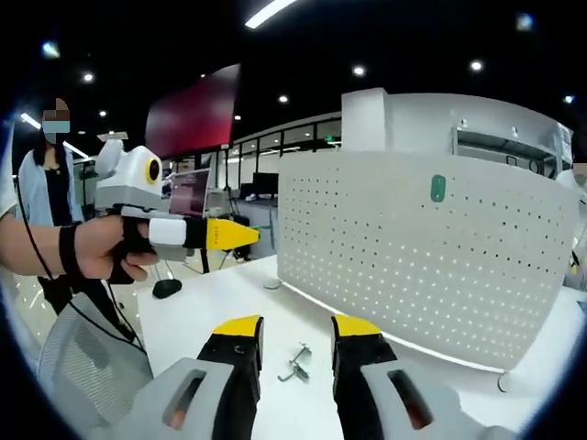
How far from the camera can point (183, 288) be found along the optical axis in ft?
1.602

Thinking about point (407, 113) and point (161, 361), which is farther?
point (407, 113)

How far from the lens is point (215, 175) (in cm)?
614.7

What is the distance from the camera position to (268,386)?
231 mm

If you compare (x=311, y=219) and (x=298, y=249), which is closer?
(x=311, y=219)

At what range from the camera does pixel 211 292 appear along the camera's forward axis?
48.8 centimetres

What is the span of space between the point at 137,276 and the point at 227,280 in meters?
0.448

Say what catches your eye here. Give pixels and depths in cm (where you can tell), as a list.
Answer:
- white counter [211,307]: 42.6 cm
- person [41,174]
- small metal hook [295,363]: 27.9 cm

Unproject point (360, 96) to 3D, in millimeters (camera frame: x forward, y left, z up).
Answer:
(2303, -960, 1940)

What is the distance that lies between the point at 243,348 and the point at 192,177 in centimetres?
88.8

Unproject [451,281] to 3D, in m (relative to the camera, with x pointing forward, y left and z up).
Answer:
(0.240, -0.262, -0.094)

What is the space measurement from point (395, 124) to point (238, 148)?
4.822m

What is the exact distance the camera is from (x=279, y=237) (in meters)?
0.555

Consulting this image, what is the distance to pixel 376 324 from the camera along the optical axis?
35.7 cm

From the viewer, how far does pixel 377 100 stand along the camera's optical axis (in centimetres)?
214.4

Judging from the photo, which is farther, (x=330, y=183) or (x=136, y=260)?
(x=330, y=183)

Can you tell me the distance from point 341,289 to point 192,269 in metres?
2.250

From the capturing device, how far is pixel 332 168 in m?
0.392
